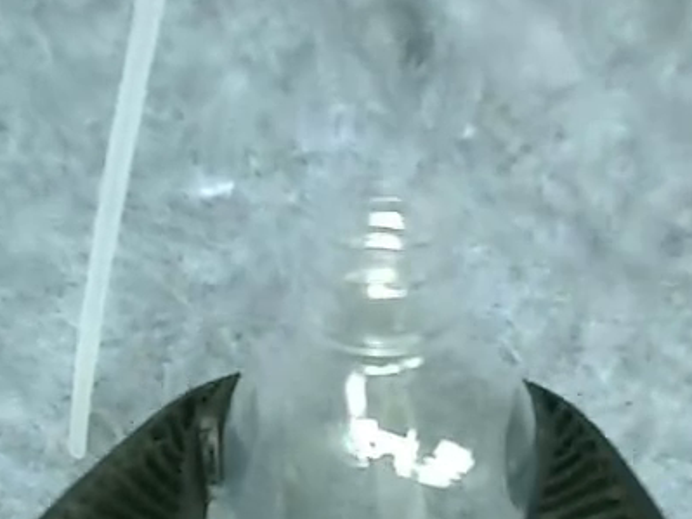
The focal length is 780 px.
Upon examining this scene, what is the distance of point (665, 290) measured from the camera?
0.12 m

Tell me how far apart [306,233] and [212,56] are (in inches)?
1.12

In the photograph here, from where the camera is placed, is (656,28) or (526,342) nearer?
(656,28)

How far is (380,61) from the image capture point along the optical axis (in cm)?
10.4

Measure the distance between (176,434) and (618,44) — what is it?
3.13 inches

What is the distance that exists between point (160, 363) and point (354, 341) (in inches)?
1.31

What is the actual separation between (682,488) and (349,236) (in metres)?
0.07

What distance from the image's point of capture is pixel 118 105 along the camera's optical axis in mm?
108

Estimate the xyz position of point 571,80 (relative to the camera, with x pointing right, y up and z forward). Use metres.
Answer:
(0.030, 0.024, 0.105)

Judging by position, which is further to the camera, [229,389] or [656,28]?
[229,389]

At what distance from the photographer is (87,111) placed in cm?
10.9

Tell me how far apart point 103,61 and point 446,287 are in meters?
0.06

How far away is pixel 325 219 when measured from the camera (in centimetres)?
11.5

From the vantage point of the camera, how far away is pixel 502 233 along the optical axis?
4.51 inches

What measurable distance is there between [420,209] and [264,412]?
0.04 m

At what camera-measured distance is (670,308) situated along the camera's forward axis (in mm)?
119

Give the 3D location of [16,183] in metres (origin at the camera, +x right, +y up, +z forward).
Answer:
(-0.048, 0.011, 0.114)

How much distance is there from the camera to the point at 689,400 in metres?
0.13

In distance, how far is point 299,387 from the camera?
0.12 metres

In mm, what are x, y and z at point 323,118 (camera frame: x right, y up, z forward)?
(-3, 19, 108)
